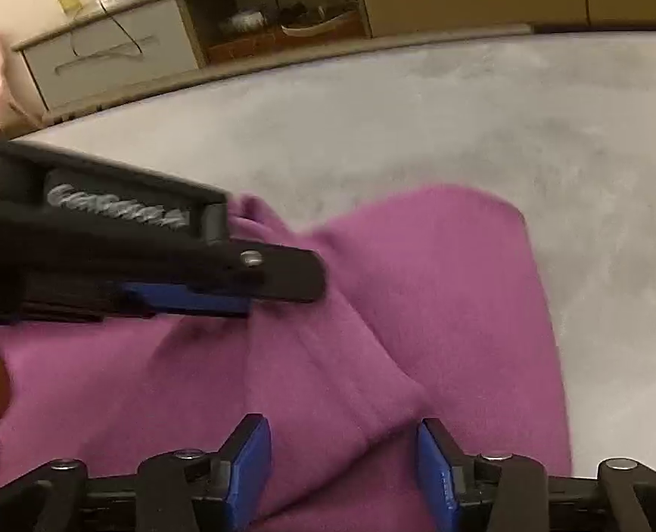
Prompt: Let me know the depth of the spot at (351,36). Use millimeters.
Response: 1512 millimeters.

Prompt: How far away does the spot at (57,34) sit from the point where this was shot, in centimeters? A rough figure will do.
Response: 157 centimeters.

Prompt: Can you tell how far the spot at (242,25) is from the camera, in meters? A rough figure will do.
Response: 1.66 meters.

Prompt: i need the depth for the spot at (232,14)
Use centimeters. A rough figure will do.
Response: 170 centimeters.

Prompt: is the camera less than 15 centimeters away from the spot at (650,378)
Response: No.

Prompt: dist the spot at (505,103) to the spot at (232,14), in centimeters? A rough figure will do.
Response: 151 centimeters.

